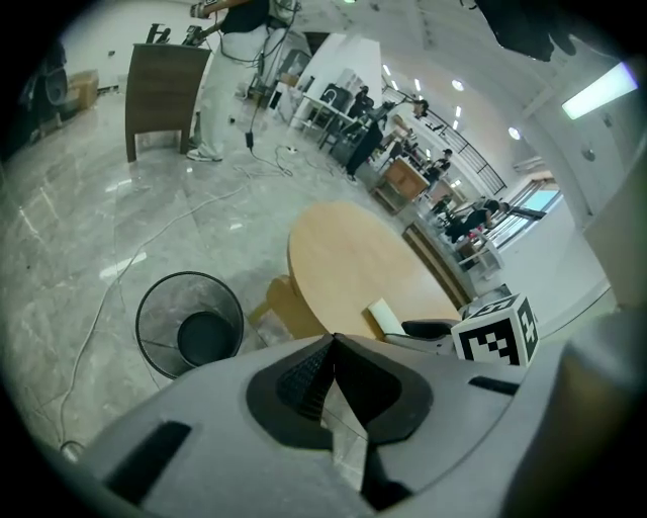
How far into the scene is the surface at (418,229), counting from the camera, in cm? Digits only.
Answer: 209.5
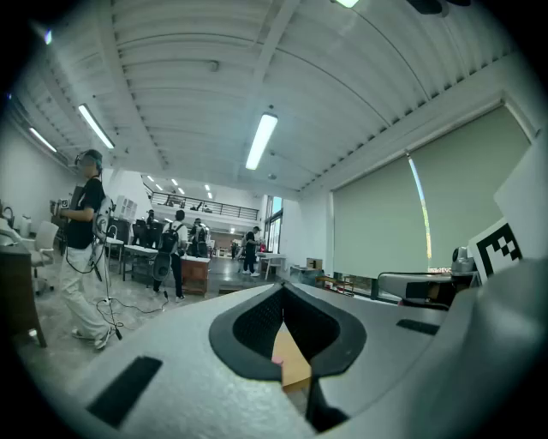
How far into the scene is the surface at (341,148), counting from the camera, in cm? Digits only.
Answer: 194.8
